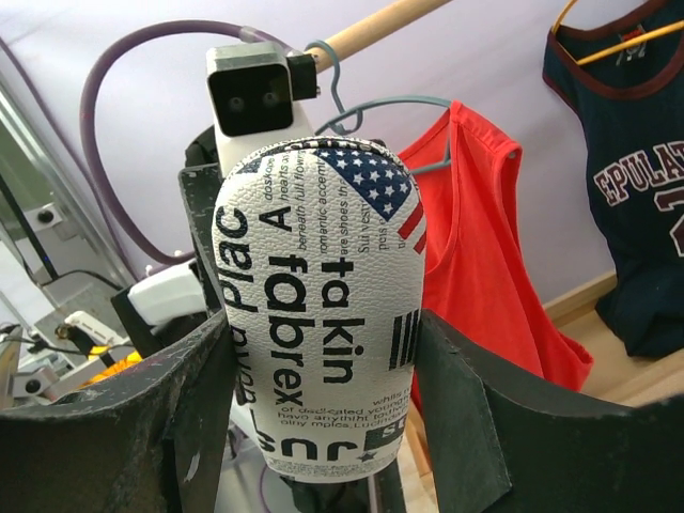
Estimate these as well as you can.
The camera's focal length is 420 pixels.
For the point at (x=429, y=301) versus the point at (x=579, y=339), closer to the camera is the point at (x=429, y=301).
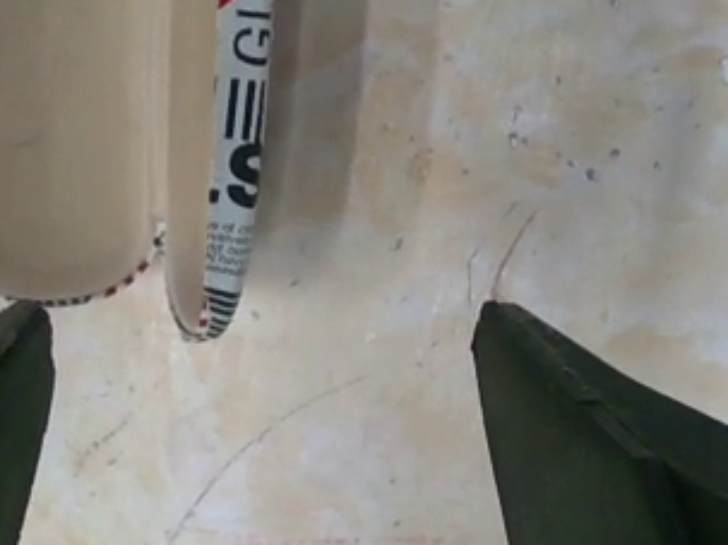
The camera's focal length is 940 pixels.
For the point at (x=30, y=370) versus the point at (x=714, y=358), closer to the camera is the point at (x=30, y=370).
